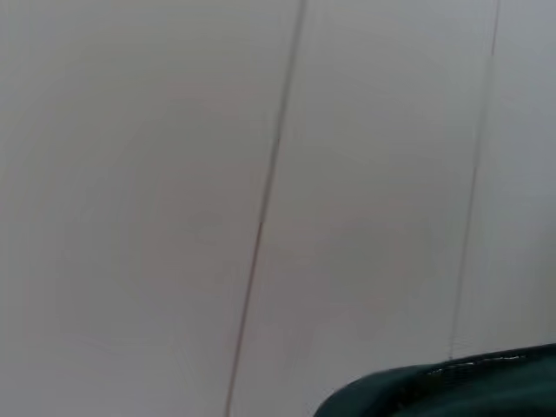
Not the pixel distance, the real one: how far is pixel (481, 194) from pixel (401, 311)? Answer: About 0.244 m apart.
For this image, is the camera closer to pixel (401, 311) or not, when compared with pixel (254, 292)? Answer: nope
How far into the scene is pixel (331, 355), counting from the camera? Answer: The depth is 0.610 m.
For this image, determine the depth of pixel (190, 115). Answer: I'd estimate 0.490 m.
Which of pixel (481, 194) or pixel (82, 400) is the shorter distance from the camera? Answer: It's pixel (82, 400).
